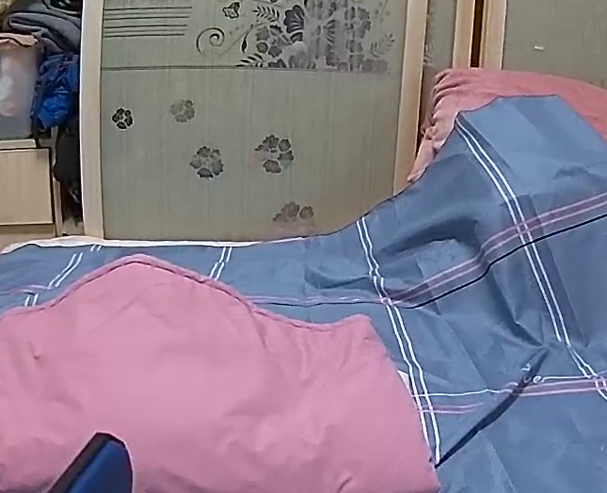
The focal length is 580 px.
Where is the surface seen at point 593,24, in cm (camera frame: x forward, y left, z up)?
(138.6, -78.5, 63.1)

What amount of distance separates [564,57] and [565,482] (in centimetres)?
124.4

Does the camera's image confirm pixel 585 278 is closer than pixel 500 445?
No

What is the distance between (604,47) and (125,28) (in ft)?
4.153

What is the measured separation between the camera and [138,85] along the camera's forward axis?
1284 millimetres

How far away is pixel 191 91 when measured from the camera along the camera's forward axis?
130.9 centimetres

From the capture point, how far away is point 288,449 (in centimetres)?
50.8

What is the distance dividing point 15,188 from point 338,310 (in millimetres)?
928

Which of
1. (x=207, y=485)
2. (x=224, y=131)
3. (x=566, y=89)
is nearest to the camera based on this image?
(x=207, y=485)

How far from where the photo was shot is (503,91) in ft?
3.626

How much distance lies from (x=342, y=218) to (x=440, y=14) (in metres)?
0.580

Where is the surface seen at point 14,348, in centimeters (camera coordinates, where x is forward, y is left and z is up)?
(61.1, 34.0, -11.3)

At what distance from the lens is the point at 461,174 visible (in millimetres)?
1007

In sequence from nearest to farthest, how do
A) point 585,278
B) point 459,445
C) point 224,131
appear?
point 459,445, point 585,278, point 224,131

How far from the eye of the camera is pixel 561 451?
0.583 meters

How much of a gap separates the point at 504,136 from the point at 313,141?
0.527 metres

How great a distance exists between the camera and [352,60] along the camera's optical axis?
1339 mm

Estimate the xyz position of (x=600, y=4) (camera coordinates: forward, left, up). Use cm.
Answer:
(136.7, -80.7, 69.4)

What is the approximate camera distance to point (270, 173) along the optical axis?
1398 mm

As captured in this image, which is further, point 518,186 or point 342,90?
point 342,90

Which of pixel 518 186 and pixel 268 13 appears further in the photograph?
pixel 268 13

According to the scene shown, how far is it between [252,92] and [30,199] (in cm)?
62.5

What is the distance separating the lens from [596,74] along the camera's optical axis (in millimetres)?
1435
